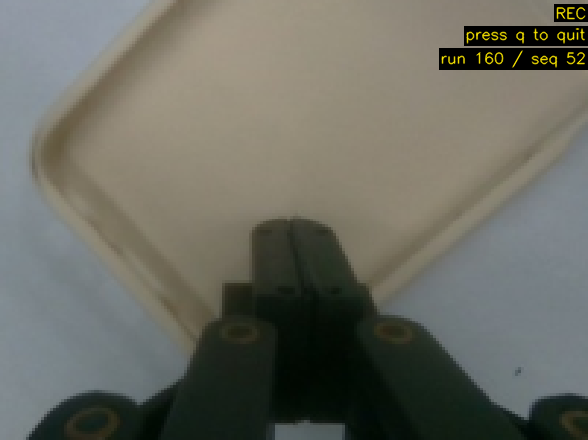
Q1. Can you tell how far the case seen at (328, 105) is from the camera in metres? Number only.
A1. 0.113

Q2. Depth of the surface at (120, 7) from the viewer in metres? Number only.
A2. 0.110

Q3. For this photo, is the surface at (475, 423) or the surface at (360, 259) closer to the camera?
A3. surface at (475, 423)

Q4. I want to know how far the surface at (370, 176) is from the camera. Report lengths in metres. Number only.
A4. 0.114

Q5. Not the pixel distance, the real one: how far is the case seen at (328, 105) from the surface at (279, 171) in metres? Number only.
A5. 0.020

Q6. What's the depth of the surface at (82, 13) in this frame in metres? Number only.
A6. 0.110

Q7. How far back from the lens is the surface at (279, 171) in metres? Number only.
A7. 0.114

